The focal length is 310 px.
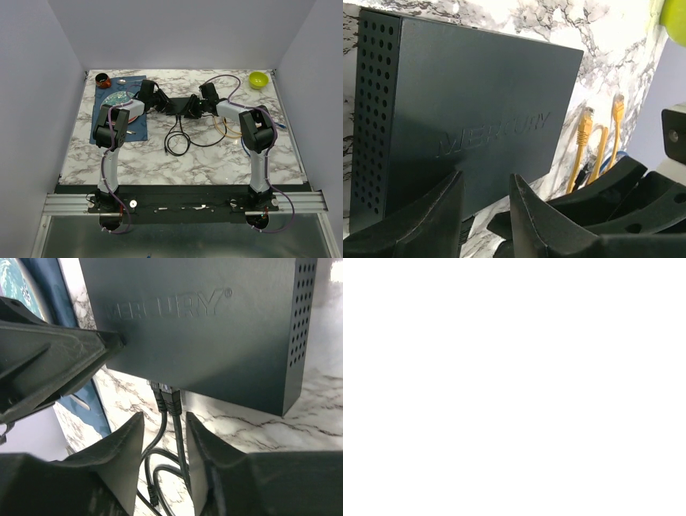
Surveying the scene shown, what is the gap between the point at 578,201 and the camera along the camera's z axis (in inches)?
8.81

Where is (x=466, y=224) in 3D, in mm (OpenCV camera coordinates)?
(-30, 60, 191)

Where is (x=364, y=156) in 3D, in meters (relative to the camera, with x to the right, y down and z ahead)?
(-0.060, 0.011, 0.119)

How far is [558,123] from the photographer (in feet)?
0.766

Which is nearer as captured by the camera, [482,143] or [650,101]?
[482,143]

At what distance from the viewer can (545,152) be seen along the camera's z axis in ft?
0.765

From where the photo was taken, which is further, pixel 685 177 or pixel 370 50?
pixel 685 177

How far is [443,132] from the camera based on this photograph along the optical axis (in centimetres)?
13.0

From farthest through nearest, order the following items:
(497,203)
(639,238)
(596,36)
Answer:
(596,36) → (497,203) → (639,238)

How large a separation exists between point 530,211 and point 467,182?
0.243 ft

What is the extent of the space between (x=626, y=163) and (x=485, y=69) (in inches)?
5.95

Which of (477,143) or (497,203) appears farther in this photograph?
(497,203)

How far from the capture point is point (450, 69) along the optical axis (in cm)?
12.2

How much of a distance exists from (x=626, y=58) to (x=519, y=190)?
0.365 metres

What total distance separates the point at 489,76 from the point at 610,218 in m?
0.151

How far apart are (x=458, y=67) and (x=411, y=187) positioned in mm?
53

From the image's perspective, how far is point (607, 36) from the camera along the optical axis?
336 millimetres

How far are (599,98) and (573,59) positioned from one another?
0.183 m

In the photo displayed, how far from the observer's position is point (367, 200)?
122 mm

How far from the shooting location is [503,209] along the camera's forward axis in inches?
10.45

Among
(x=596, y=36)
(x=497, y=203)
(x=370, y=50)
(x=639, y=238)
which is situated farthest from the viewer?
(x=596, y=36)

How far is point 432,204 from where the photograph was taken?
0.094 metres

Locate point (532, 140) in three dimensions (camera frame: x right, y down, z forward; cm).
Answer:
(1.2, 0.8, 20.7)
